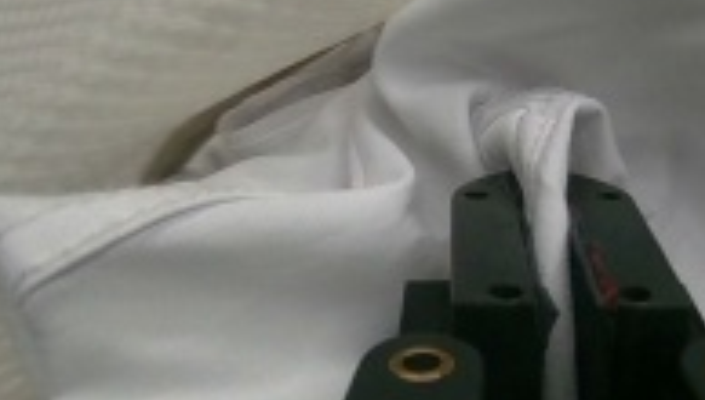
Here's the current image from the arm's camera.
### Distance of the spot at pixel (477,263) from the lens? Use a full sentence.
The camera is separated from the spot at pixel (477,263) by 3.2 in.

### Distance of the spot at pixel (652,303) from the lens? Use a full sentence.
The camera is separated from the spot at pixel (652,303) by 2.8 in.

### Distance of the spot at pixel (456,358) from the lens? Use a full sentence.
The camera is separated from the spot at pixel (456,358) by 2.7 in.

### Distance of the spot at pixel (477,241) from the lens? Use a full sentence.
The camera is separated from the spot at pixel (477,241) by 3.4 in.

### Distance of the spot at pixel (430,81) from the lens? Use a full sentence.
The camera is separated from the spot at pixel (430,81) by 4.2 in.

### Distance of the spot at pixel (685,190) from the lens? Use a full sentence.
The camera is separated from the spot at pixel (685,190) by 4.3 in.

